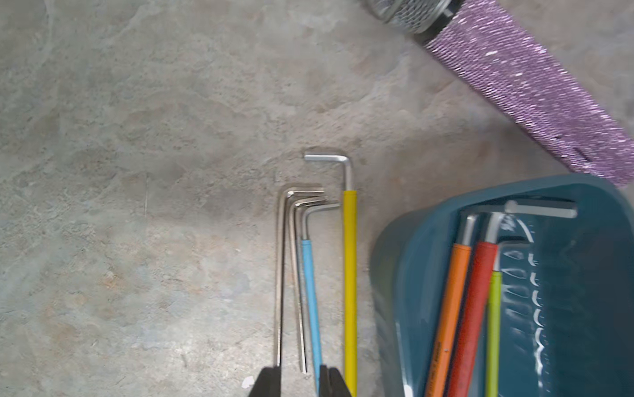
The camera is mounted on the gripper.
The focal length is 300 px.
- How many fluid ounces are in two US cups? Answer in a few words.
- 16 US fluid ounces
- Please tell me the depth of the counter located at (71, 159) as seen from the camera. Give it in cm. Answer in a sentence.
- In this image, the depth of the counter located at (71, 159) is roughly 17.9 centimetres.
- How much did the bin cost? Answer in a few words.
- Can't tell from the photo.
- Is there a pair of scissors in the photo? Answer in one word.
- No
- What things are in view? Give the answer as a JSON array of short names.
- ["hex keys", "teal bin", "glittery purple object", "mottled grey surface", "black gripper tips"]
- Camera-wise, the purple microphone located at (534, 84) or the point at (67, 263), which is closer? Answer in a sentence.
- Comparing the purple microphone located at (534, 84) and the point at (67, 263), the smaller distance from the camera belongs to the point at (67, 263).
